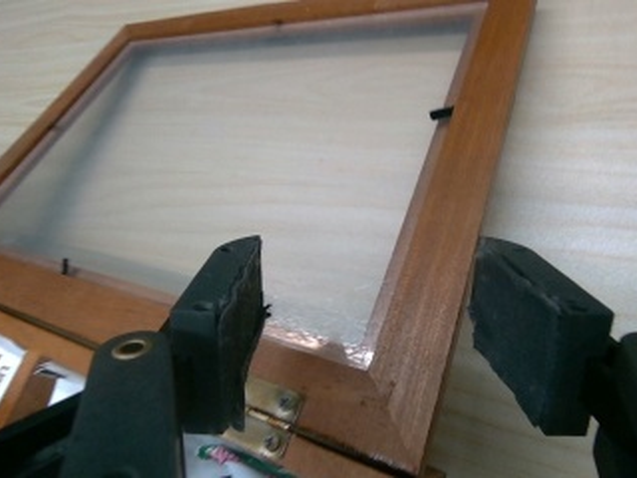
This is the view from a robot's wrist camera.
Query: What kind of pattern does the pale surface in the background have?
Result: It has a light wood-grain pattern.
Query: Estimate how far from the lens the point at (456, 72) is.
Result: 16.0 cm.
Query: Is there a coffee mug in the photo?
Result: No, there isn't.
Query: Which sits further from the lens, the hinge at pixel (271, 405) or the point at (106, 273)?
Result: The point at (106, 273).
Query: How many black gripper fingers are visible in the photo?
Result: There are two black gripper fingers.
